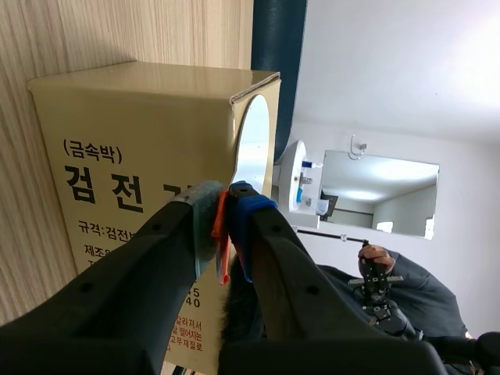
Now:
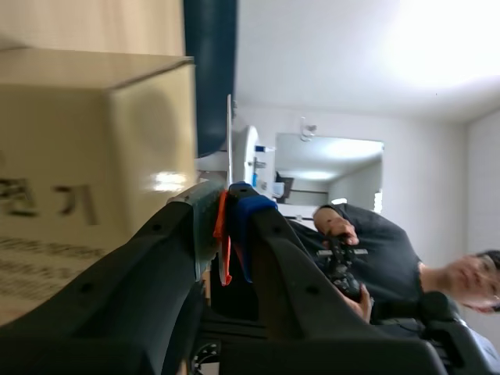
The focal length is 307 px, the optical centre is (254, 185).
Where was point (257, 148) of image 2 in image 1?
[304, 164]
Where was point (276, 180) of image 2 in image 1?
[321, 197]
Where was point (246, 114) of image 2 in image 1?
[296, 129]
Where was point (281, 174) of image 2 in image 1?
[326, 192]
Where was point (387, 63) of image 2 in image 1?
[448, 83]
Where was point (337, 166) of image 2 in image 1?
[386, 188]
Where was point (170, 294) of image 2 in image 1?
on the gripper
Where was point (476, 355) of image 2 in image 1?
out of view
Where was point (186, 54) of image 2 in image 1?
[252, 69]
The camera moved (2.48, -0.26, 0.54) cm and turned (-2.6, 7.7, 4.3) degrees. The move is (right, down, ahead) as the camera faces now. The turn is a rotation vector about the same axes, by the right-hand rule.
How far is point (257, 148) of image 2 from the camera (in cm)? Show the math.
In image 1: (304, 164)
Lens distortion: small
Corrected for the turn = (304, 164) rotated by (2.6, -7.7, -4.3) degrees = (260, 148)
Disparity in x = 260 - 257 = 3 px, too small to triangulate
Depth by eye ~ 275.7 cm
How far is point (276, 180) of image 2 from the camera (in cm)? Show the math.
In image 1: (321, 197)
Lens distortion: small
Corrected for the turn = (321, 197) rotated by (2.6, -7.7, -4.3) degrees = (279, 180)
Disparity in x = 279 - 276 = 3 px, too small to triangulate
Depth by eye ~ 287.3 cm
